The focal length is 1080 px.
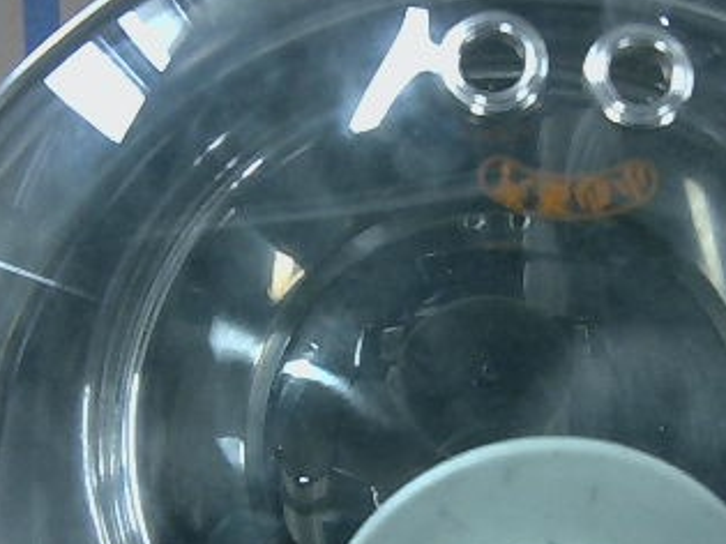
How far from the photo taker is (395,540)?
5.84 inches

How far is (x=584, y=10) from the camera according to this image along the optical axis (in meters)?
0.18

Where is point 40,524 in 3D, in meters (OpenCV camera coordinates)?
(-0.060, 0.047, 0.206)

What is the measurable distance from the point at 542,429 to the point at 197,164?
0.09 metres

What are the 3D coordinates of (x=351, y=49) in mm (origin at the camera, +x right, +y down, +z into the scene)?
(-2, -38, 190)

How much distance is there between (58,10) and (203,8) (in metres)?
0.15

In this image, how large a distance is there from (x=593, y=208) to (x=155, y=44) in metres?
0.08

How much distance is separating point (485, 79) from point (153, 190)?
0.06 metres

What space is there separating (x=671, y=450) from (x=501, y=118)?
0.254 ft

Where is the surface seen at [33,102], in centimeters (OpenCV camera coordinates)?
(-5.2, -2.7, 18.0)

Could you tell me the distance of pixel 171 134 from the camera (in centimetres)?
19.1

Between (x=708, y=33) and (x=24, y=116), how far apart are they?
113mm

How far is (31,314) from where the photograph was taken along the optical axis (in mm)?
195

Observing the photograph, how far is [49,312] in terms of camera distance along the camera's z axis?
0.645ft

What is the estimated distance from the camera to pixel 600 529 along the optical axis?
0.14 metres

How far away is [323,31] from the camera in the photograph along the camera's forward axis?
18.7 cm

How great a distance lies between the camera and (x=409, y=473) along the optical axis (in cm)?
21.9

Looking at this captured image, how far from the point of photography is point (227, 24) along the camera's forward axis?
0.18 m
